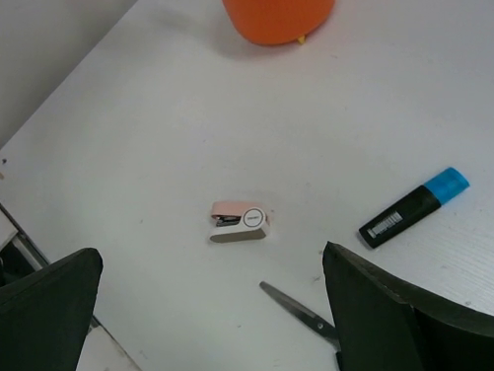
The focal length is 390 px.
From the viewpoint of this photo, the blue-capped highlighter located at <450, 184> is 0.36 meters away.
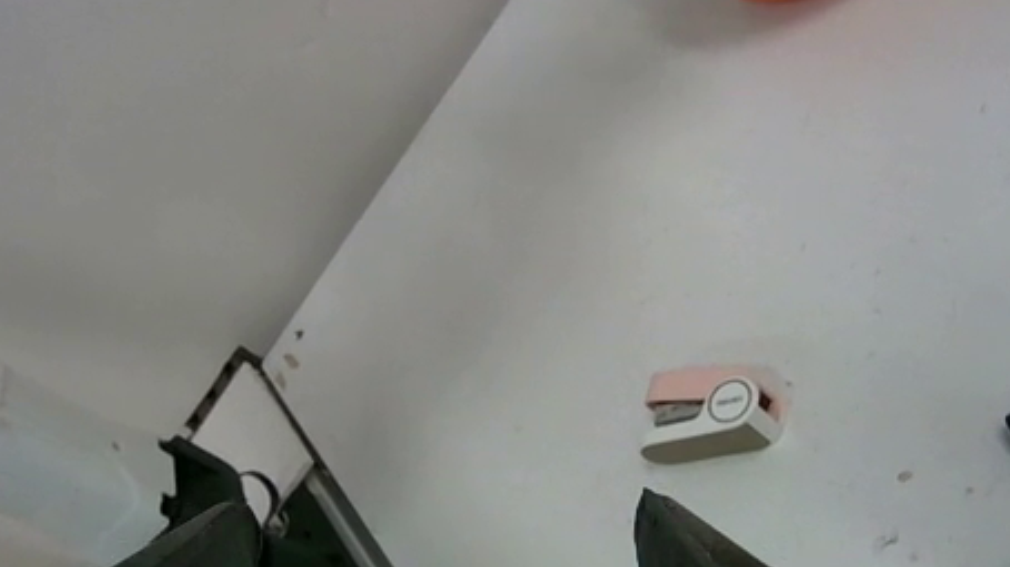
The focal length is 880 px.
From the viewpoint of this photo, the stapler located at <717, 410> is 0.38 meters away.
